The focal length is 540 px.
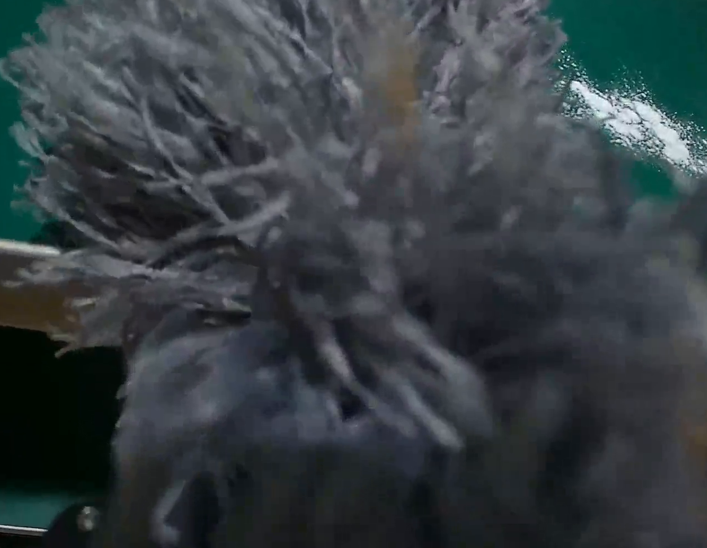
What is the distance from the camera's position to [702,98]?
29.0 cm

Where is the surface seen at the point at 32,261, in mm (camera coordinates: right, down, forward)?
(-69, -3, 112)

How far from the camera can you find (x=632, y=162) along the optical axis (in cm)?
21.2

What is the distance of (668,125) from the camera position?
0.25 meters

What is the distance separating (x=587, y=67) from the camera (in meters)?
0.26

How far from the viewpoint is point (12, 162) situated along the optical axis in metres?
0.12

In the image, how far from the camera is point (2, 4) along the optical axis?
0.506 ft

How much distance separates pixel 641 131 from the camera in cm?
23.3

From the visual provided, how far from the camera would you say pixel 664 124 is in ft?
0.81

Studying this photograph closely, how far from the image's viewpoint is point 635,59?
29.0 centimetres
